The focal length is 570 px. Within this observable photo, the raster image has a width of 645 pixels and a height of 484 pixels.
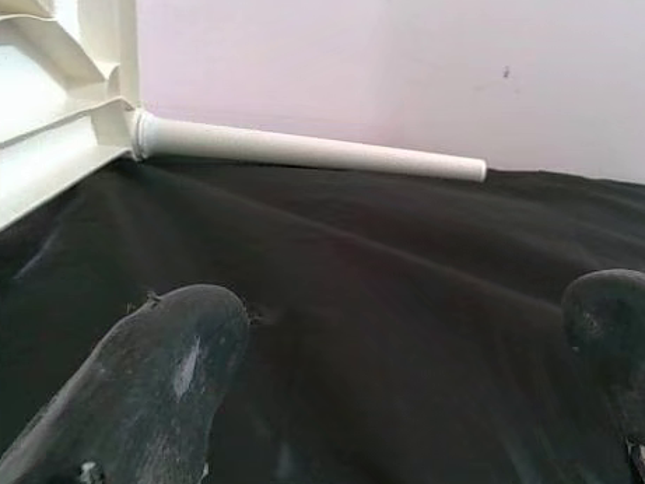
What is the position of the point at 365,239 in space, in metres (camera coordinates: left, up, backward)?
(-0.033, 0.002, -0.412)

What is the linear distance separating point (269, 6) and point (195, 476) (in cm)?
61.1

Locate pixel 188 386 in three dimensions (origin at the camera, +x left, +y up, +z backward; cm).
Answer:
(1.8, -1.9, -7.5)

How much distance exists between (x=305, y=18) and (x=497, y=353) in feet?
1.49

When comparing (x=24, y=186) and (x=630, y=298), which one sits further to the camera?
(x=24, y=186)

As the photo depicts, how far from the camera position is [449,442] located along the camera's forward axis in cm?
23.6

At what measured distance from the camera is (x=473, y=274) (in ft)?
1.23

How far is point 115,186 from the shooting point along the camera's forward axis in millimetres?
467

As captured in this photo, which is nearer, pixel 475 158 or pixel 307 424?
pixel 307 424

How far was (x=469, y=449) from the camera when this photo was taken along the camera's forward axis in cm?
23.2

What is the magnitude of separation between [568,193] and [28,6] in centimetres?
49.7

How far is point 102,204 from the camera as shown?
432mm

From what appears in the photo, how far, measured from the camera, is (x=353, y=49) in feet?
2.04

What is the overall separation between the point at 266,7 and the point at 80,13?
0.22 meters

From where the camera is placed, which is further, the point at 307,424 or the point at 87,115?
the point at 87,115

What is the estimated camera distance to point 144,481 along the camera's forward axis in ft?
0.21

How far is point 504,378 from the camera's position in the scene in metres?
0.28

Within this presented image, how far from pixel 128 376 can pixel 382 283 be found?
29.3 centimetres

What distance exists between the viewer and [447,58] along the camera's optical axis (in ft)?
2.01

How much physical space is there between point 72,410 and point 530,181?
0.60 metres

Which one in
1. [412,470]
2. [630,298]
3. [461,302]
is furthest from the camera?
[461,302]

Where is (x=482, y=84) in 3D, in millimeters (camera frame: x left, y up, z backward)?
(-179, 177, -619)

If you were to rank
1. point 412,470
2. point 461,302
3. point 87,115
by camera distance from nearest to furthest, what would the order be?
point 412,470 → point 461,302 → point 87,115
